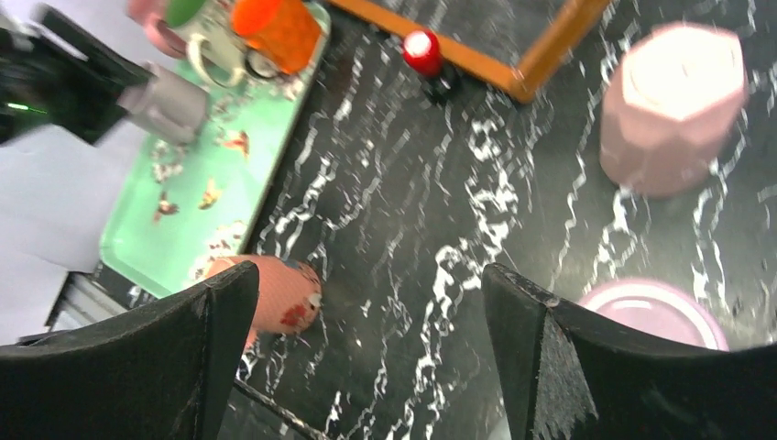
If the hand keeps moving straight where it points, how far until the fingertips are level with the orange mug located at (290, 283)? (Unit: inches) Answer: 5.0 in.
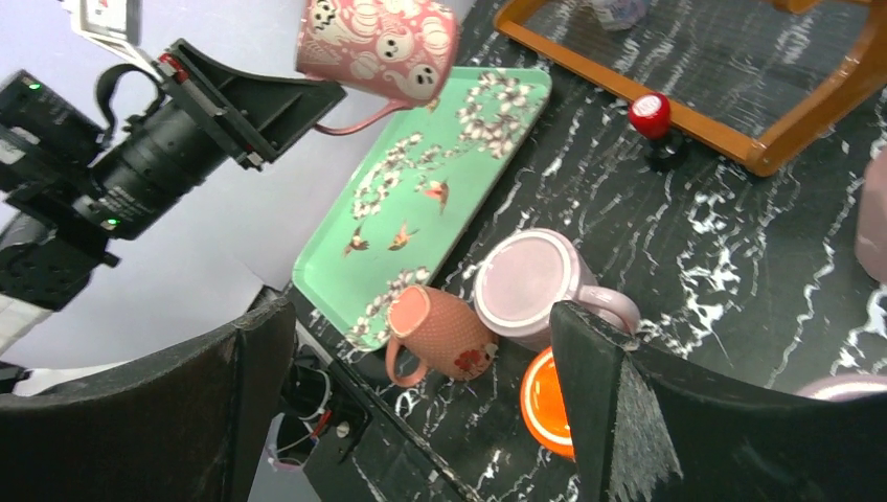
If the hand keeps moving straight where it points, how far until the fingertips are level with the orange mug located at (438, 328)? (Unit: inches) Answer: 5.4 in.
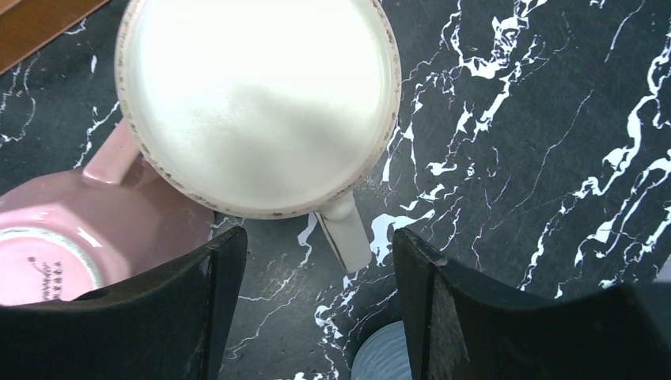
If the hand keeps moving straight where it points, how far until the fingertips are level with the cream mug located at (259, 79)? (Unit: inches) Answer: 1.0 in.
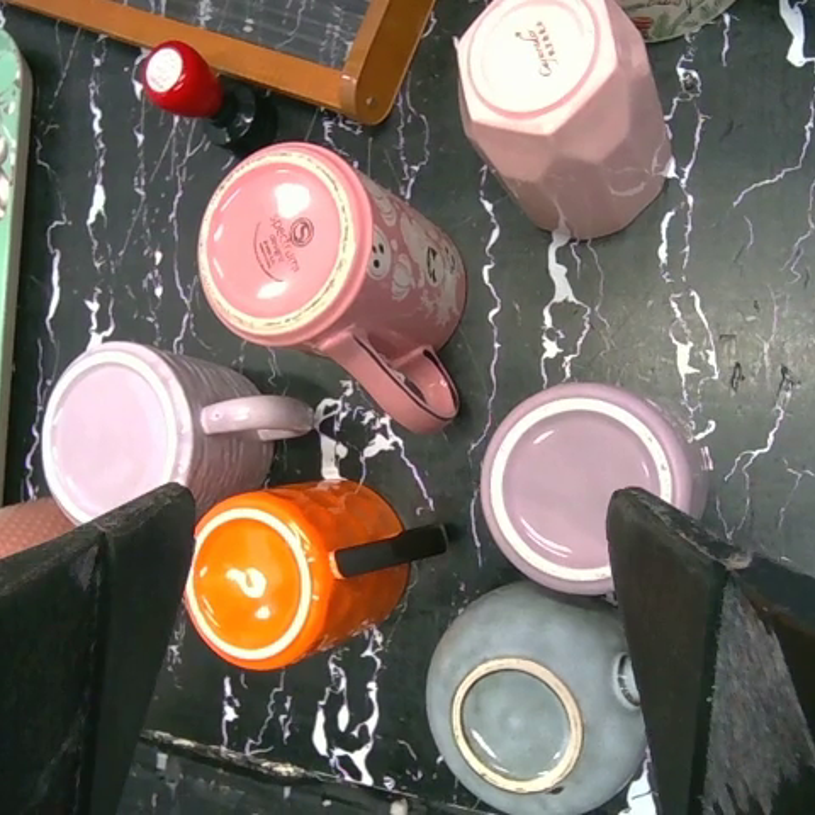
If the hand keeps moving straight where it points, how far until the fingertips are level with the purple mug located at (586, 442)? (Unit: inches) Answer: 3.6 in.
